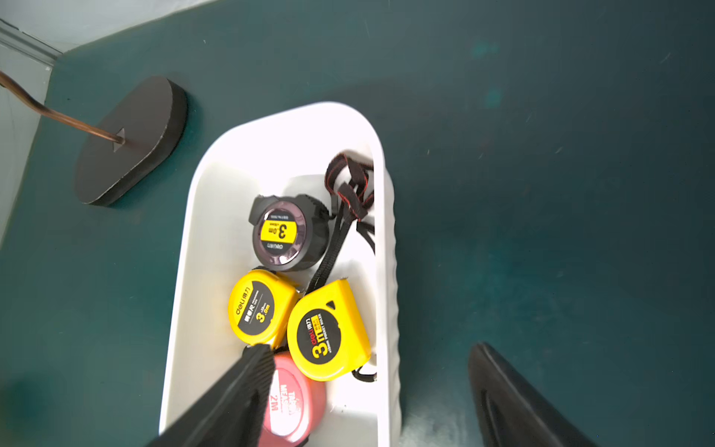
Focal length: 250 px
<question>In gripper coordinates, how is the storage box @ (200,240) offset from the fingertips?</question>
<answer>13.7 centimetres to the left, 2.1 centimetres down and 11.6 centimetres forward</answer>
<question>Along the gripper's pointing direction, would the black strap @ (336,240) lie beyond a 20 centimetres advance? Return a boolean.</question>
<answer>False</answer>
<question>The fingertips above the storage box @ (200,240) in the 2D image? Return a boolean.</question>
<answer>False</answer>
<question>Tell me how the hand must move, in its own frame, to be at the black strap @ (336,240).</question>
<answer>2.4 centimetres to the left, 2.3 centimetres down and 12.0 centimetres forward</answer>
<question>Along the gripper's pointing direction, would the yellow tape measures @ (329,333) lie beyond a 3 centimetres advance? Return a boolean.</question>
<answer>True</answer>
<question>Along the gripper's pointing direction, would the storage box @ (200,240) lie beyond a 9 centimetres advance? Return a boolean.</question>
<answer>True</answer>
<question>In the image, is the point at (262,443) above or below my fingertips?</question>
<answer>Below</answer>
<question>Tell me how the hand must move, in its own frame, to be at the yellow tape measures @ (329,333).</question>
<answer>2.5 centimetres to the left, 6.1 centimetres down and 6.4 centimetres forward</answer>
